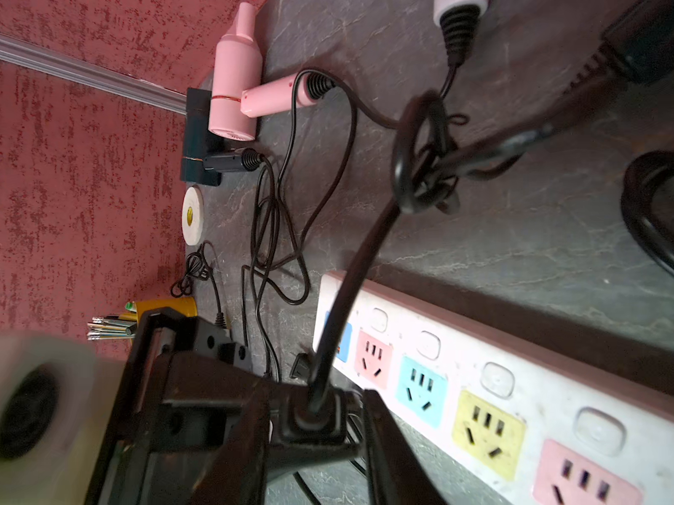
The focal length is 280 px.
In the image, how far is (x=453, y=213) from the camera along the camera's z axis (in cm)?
21.5

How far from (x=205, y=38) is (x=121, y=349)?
66.5 cm

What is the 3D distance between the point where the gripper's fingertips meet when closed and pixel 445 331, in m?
0.121

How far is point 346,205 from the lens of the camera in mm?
293

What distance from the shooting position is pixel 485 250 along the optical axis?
201mm

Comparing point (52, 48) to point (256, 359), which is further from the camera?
point (52, 48)

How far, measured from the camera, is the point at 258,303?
36.0 cm

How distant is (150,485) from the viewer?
98 millimetres

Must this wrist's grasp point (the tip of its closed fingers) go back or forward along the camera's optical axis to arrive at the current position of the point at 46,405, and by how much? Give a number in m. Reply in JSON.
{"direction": "back", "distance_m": 0.027}

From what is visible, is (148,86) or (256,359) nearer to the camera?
(256,359)

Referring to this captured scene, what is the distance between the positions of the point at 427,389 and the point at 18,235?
774 mm

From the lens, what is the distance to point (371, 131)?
0.270 metres

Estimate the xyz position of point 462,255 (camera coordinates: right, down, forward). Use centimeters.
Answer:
(9.0, 0.2, 21.2)

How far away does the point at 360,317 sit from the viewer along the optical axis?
0.240 metres

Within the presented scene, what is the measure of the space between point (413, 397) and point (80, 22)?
74.4cm

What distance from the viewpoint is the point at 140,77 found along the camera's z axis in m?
0.625

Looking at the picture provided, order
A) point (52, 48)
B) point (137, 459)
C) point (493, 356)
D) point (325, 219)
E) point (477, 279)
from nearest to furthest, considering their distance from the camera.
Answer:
point (137, 459)
point (493, 356)
point (477, 279)
point (325, 219)
point (52, 48)

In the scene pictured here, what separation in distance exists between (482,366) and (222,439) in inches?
5.86

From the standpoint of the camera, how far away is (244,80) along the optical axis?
37.6 centimetres

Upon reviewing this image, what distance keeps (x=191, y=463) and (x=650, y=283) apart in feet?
0.720

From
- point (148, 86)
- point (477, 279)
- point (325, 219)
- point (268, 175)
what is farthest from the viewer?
point (148, 86)

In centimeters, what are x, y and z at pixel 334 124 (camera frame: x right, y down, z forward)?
(-0.4, -13.0, 30.5)

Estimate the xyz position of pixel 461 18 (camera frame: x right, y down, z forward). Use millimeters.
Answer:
(80, -143, 190)

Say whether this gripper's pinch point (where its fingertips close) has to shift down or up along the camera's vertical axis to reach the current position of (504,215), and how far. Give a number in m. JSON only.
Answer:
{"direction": "up", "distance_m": 0.072}

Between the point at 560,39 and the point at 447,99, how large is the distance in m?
0.066

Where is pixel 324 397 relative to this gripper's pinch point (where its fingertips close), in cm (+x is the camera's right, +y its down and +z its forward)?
(0.2, 0.0, 0.9)

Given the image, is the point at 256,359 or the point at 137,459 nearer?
the point at 137,459
